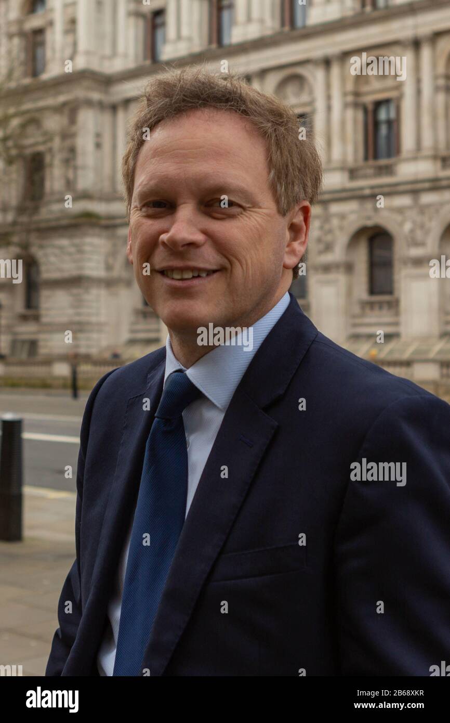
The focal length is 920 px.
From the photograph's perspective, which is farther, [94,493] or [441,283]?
[441,283]

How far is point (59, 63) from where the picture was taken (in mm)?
43500

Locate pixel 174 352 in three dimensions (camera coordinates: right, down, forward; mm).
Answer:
(-122, -21, 2236)

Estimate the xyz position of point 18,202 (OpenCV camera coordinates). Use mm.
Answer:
(-10093, -7777, 45031)

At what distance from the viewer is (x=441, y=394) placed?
24.2 m

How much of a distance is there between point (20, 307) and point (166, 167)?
148ft

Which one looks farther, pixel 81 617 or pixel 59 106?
pixel 59 106

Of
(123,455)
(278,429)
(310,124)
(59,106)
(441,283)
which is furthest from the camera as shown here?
(59,106)

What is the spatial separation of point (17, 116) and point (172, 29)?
806 cm

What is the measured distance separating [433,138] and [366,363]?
31468 mm

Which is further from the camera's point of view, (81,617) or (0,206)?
(0,206)

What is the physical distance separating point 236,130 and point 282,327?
0.45 metres

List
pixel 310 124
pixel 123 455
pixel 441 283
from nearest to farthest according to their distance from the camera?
pixel 123 455
pixel 310 124
pixel 441 283

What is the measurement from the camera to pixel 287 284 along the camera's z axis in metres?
2.22

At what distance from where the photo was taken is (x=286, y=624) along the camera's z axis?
1.80 meters

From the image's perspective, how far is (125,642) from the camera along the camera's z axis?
2049 millimetres

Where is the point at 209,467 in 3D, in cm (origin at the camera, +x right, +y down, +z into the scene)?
(-3, 23, 198)

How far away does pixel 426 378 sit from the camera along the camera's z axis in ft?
86.1

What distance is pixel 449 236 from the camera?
3197 cm

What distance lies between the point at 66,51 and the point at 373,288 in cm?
1961

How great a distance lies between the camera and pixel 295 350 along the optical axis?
81.4 inches

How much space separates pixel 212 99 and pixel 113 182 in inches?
1618
